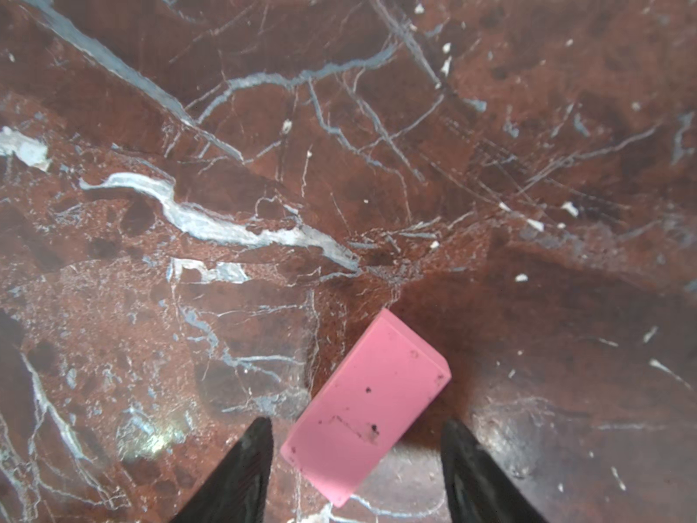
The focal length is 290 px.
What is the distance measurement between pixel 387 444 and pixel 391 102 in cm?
11.0

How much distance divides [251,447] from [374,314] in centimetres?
5.5

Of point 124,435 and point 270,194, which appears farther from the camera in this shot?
point 124,435

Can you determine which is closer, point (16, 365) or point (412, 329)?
point (412, 329)

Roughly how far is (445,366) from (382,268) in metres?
0.038

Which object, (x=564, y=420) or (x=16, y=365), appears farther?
(x=16, y=365)

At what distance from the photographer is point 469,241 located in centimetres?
10.2

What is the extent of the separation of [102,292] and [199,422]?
2.73 inches

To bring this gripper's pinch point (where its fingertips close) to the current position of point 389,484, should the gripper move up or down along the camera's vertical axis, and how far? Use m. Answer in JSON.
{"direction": "down", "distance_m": 0.030}

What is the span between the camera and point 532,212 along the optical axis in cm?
9.8

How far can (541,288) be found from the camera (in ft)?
0.325

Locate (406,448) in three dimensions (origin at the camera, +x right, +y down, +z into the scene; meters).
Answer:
(0.022, 0.067, 0.112)

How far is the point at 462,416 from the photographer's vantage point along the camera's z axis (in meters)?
0.107

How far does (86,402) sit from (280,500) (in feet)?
0.332

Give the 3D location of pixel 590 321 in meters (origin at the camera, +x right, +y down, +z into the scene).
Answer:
(0.081, 0.019, 0.097)

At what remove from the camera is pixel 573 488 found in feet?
0.333

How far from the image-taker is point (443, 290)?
0.105 metres

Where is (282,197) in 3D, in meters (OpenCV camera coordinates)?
(-0.025, -0.023, 0.114)

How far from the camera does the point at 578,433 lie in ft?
0.328

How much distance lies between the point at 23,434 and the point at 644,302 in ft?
0.895

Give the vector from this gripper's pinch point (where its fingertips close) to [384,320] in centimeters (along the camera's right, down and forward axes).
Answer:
(1.1, -3.3, 0.1)

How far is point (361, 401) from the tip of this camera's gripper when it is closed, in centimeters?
0.9

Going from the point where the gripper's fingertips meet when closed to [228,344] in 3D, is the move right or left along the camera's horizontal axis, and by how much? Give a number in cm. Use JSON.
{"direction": "left", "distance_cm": 5.0}

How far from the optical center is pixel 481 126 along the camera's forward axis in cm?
9.9

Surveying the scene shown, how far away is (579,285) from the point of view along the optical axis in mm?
97
